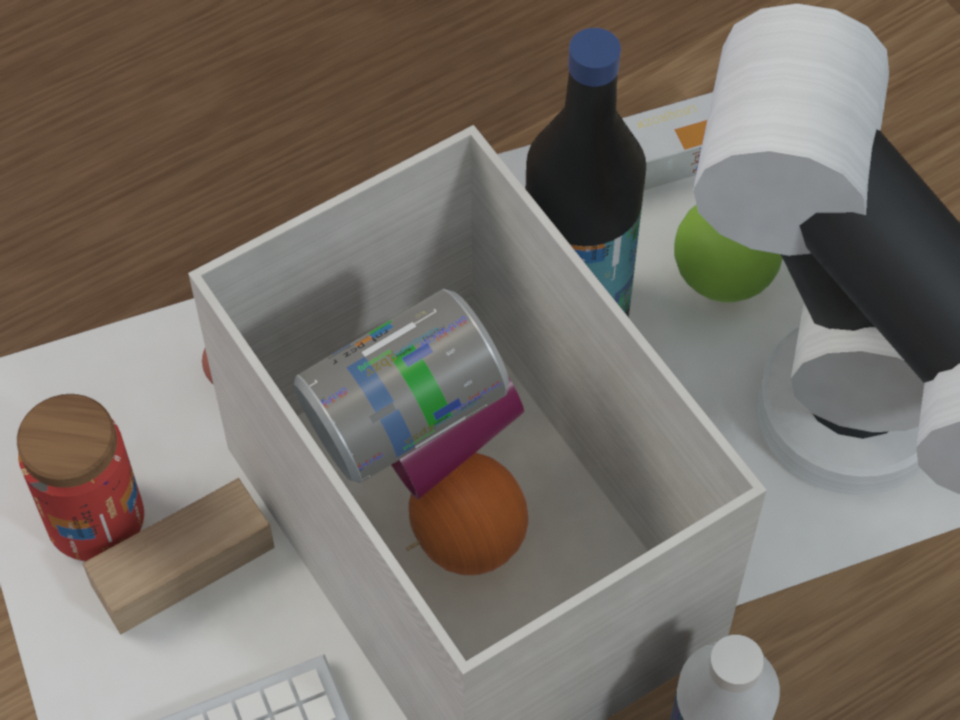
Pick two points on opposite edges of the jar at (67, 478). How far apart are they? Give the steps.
Real size ≈ 6.5 cm
Edges: (31, 494), (127, 454)
Apparent size = √((127 − 31)² + (494 − 454)²) = 104 px
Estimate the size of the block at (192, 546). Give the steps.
Real size ≈ 11.7 cm
Edges: (100, 599), (259, 509)
Apparent size = √((259 − 100)² + (599 − 509)²) = 183 px
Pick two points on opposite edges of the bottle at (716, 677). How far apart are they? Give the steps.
Real size ≈ 5.6 cm
Edges: (680, 677), (776, 677)
Apparent size = 776 − 680 = 96 px
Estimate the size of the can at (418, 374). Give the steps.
Real size ≈ 11.6 cm
Edges: (318, 435), (487, 333)
Apparent size = √((487 − 318)² + (435 − 333)²) = 197 px
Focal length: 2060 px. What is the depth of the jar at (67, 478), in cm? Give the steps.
Depth = focal length × real size ÷ apparent size = 2060 × 6.5 ÷ 104 = 128.8 cm
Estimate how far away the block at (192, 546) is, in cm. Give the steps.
Depth = focal length × real size ÷ apparent size = 2060 × 11.7 ÷ 183 = 131.7 cm
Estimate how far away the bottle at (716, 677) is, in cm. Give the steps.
Depth = focal length × real size ÷ apparent size = 2060 × 5.6 ÷ 96 = 120.2 cm
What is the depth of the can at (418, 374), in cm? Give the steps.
Depth = focal length × real size ÷ apparent size = 2060 × 11.6 ÷ 197 = 121.3 cm
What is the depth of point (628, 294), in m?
1.396
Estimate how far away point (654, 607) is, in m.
1.188
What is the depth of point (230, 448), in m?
1.395
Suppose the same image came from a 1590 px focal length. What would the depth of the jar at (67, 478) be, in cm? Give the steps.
Depth = focal length × real size ÷ apparent size = 1590 × 6.5 ÷ 104 = 99.4 cm
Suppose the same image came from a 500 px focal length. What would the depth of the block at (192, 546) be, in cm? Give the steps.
Depth = focal length × real size ÷ apparent size = 500 × 11.7 ÷ 183 = 32.0 cm
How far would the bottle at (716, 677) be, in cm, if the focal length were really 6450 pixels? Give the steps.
Depth = focal length × real size ÷ apparent size = 6450 × 5.6 ÷ 96 = 376.2 cm
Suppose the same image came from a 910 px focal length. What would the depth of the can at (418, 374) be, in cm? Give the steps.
Depth = focal length × real size ÷ apparent size = 910 × 11.6 ÷ 197 = 53.6 cm
